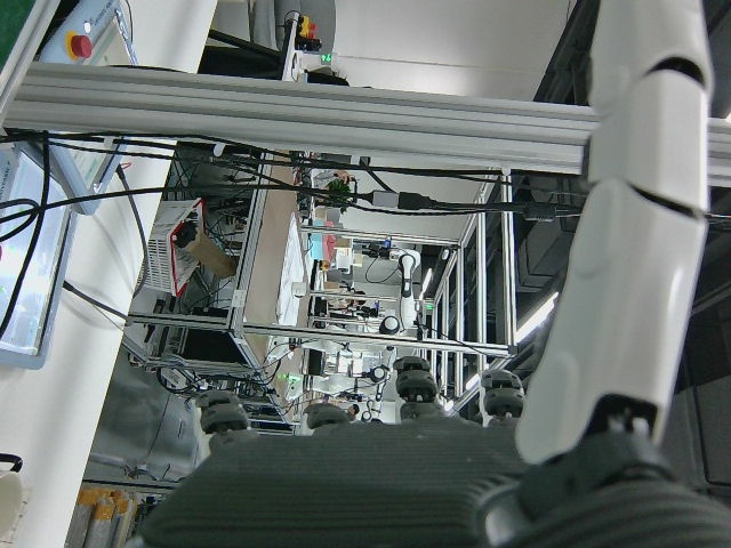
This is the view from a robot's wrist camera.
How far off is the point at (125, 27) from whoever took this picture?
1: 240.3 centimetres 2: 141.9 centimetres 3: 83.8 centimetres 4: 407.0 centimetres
3
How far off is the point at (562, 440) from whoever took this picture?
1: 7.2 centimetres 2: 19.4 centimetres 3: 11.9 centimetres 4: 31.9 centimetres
3
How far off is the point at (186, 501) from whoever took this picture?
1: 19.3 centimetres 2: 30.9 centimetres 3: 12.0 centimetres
3
